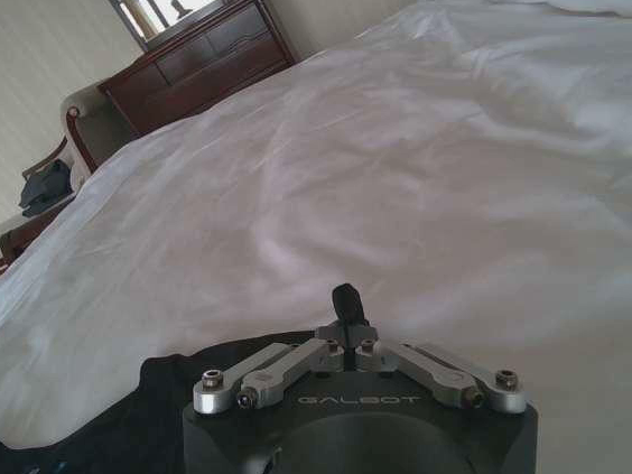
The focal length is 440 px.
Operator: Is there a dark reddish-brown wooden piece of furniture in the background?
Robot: Yes, a dark reddish-brown wooden piece of furniture stands in the background.
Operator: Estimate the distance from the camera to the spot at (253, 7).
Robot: roughly 248.6cm
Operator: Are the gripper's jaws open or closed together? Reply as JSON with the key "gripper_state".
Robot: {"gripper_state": "closed"}
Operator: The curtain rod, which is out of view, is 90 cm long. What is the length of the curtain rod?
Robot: 90 cm
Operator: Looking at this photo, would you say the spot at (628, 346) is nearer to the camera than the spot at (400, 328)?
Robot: yes
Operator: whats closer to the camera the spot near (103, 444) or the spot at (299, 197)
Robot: the spot near (103, 444)
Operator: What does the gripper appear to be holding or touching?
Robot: The gripper appears to be pinching a piece of black fabric.
